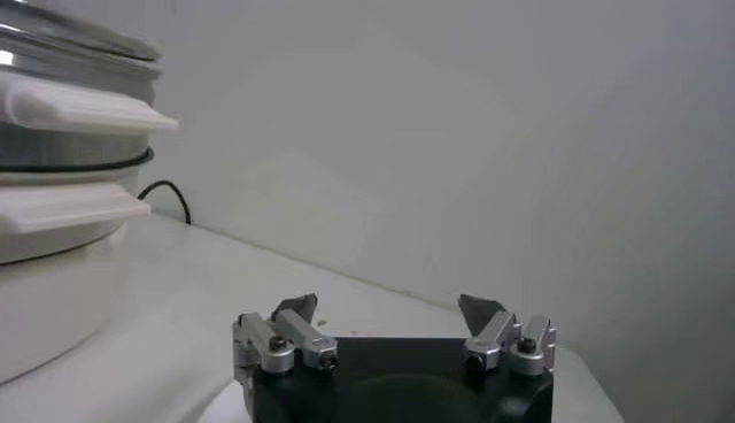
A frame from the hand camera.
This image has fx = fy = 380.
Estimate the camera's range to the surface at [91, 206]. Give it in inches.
8.9 inches
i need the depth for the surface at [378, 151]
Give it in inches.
21.1 inches
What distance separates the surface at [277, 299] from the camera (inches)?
17.7 inches
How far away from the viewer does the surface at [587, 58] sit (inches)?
18.3 inches
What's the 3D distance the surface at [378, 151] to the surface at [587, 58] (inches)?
11.2 inches
